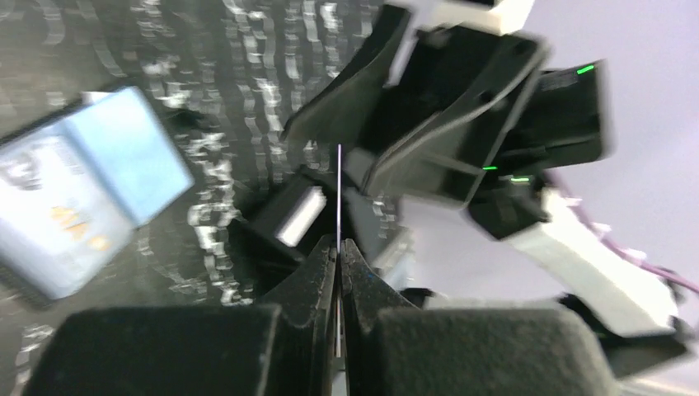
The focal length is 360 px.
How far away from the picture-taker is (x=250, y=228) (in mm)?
371

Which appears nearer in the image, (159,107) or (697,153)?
(159,107)

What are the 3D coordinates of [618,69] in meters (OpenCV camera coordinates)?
(0.455, -0.217, 0.581)

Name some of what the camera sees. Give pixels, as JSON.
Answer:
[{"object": "credit card", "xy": [339, 194]}]

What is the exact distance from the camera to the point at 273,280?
432mm

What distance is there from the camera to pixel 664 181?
598mm

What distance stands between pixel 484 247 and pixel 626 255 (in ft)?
1.477

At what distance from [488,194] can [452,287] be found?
63.6 centimetres

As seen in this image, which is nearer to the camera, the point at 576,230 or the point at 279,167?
the point at 576,230

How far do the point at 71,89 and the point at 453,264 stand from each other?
0.795m

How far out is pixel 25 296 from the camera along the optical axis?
9.14 inches

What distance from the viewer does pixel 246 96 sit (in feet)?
1.285

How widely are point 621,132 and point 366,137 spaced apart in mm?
581

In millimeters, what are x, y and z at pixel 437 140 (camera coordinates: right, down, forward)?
(51, -33, 193)

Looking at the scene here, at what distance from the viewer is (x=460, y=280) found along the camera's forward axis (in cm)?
86.3

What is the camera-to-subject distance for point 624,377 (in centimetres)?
39.1

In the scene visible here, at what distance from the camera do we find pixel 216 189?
36.5cm
